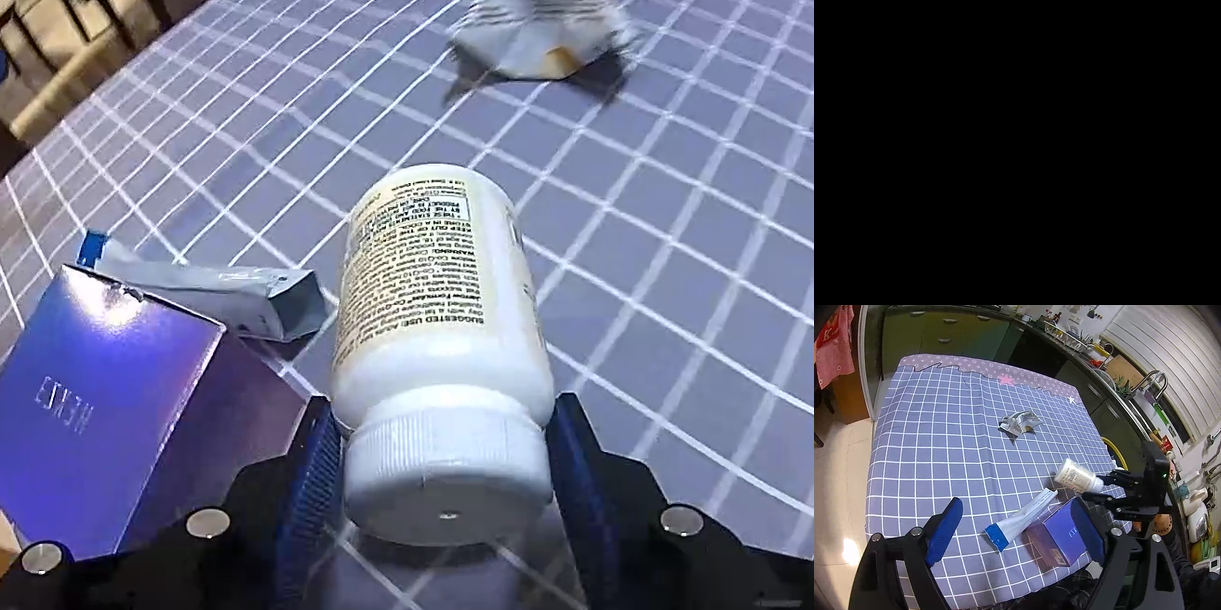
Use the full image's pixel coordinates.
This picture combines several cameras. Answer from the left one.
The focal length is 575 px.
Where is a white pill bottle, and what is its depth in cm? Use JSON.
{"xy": [441, 305], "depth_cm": 11.2}
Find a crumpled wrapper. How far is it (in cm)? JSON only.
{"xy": [548, 26], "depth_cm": 21.5}
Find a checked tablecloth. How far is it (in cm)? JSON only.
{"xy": [813, 268], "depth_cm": 15.7}
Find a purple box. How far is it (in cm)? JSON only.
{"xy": [106, 398], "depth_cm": 12.3}
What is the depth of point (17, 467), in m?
0.116
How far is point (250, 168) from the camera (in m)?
0.237
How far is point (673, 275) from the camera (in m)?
0.168
